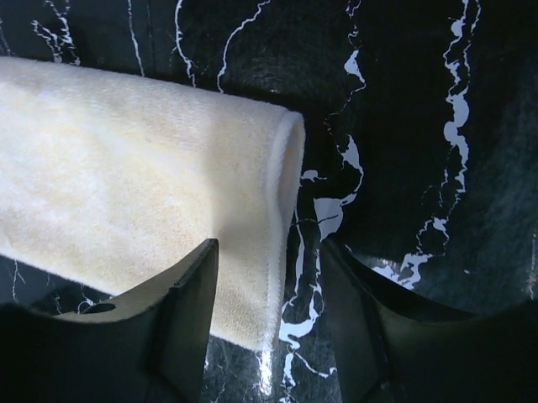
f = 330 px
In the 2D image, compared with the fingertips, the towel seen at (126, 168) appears higher.
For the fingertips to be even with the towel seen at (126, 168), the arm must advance 29 millimeters.
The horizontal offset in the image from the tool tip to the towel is 65 millimeters to the left.
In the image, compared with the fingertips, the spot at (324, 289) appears lower.
